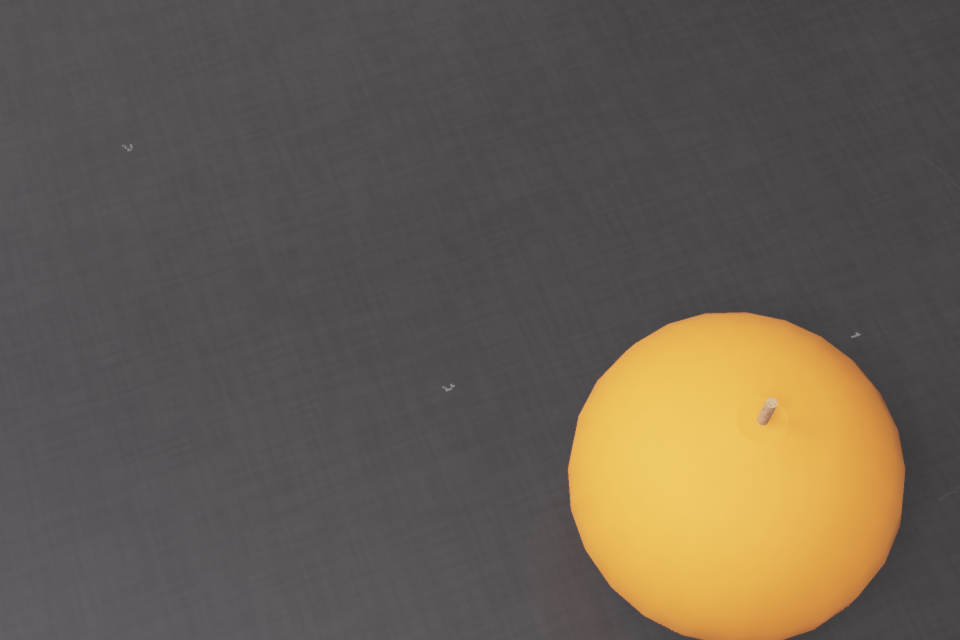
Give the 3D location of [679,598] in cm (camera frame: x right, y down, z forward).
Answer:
(4.5, 6.2, 31.8)

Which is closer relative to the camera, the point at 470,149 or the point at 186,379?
the point at 186,379

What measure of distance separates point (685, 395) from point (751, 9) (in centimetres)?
18.2

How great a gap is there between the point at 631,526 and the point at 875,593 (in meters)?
0.090

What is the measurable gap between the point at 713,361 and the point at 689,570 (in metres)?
0.047

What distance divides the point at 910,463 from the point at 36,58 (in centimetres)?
28.5

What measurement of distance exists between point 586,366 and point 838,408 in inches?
3.74

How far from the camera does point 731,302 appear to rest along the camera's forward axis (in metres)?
0.406

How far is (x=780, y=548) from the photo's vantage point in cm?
30.7

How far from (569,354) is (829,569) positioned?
11.0 centimetres

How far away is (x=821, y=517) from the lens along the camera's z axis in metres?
0.308

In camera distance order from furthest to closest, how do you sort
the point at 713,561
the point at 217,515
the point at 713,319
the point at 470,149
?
the point at 470,149
the point at 217,515
the point at 713,319
the point at 713,561

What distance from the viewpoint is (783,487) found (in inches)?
12.09

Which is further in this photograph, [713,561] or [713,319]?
[713,319]

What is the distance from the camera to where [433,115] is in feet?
1.419

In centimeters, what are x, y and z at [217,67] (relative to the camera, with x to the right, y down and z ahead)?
(-8.1, -7.8, 43.9)

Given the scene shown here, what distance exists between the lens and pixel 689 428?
0.313 m

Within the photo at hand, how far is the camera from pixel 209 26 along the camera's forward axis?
0.446 m

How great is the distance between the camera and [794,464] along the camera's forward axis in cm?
30.9

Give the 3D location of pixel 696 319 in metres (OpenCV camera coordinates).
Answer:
(0.052, 0.000, 0.340)

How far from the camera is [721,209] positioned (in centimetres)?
41.9

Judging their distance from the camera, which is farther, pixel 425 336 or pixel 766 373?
pixel 425 336

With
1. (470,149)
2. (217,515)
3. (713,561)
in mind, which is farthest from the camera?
(470,149)
